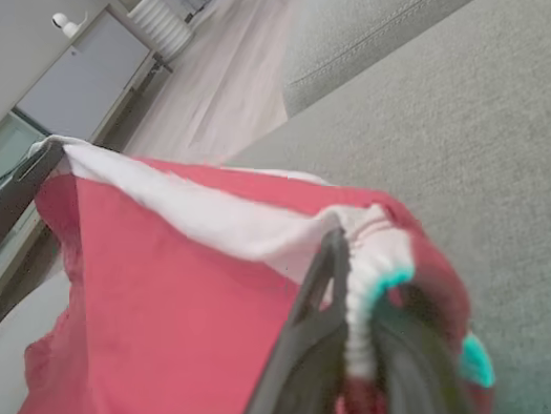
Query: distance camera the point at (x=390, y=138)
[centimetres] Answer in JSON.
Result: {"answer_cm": 23.3}
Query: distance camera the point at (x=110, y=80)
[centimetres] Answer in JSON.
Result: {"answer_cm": 281.1}
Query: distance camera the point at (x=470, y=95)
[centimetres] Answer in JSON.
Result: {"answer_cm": 21.1}
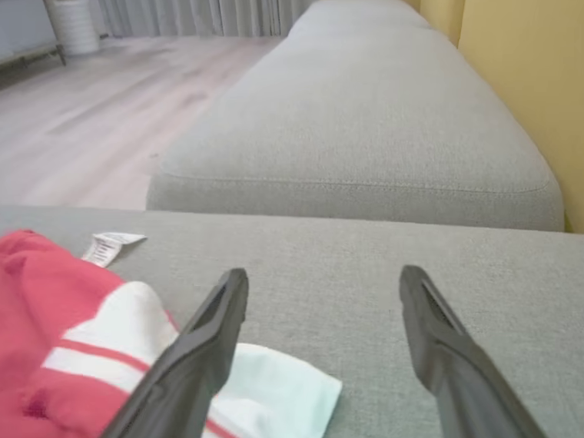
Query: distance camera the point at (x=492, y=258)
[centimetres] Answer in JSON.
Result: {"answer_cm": 27.1}
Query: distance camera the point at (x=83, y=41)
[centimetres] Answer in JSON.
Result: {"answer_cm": 291.8}
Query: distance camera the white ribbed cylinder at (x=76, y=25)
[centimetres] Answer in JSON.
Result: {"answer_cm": 284.8}
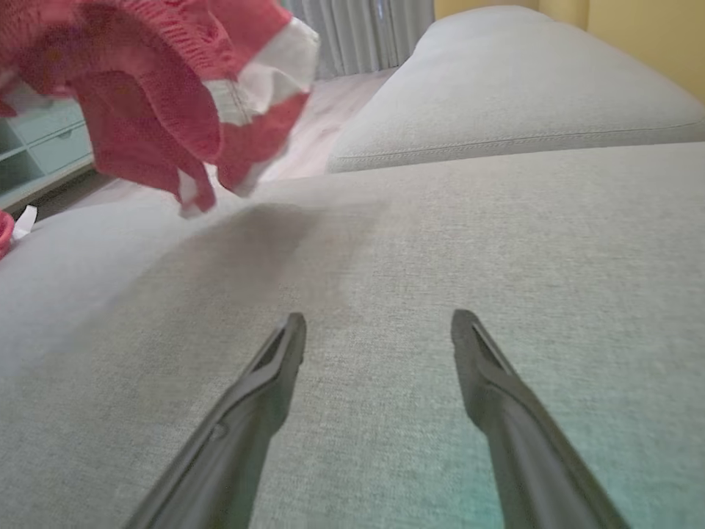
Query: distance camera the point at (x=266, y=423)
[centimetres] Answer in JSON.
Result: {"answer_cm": 7.6}
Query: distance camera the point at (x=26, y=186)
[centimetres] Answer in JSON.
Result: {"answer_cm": 181.4}
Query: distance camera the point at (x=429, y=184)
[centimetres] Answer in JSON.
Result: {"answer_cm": 30.2}
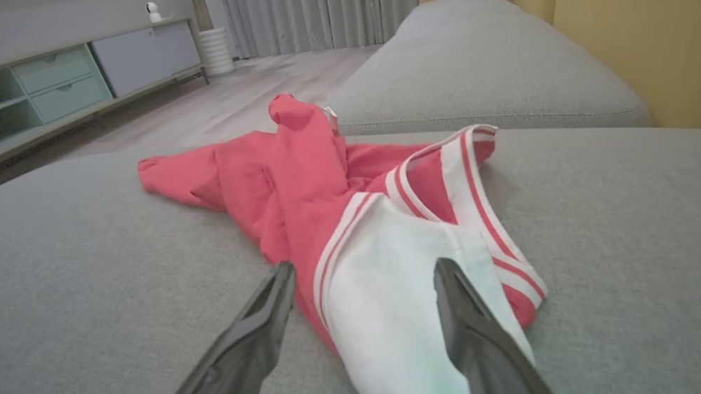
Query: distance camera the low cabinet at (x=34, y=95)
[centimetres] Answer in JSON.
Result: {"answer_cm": 179.5}
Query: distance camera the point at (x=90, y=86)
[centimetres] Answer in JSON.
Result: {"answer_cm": 206.4}
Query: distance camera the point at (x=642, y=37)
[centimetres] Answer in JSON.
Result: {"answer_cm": 61.4}
